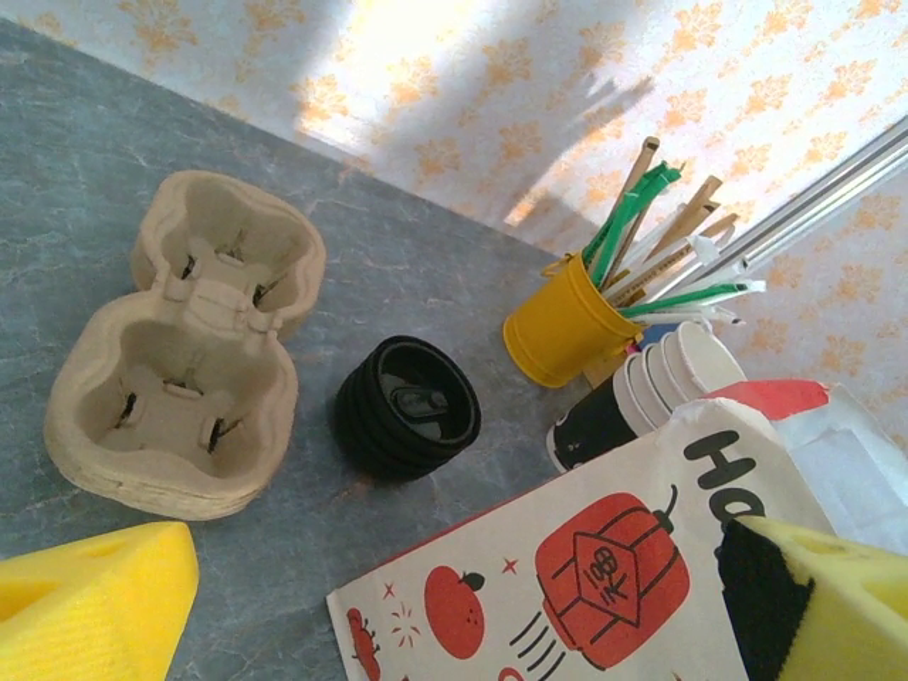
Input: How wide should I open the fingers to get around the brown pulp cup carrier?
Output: Edge to edge, the brown pulp cup carrier spans 10.3 cm.
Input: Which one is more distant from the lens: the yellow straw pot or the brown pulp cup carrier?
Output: Between the yellow straw pot and the brown pulp cup carrier, the greater distance from the camera belongs to the yellow straw pot.
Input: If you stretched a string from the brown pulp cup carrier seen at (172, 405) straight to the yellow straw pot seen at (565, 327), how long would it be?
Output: Measured point to point, the brown pulp cup carrier seen at (172, 405) and the yellow straw pot seen at (565, 327) are 33.9 cm apart.
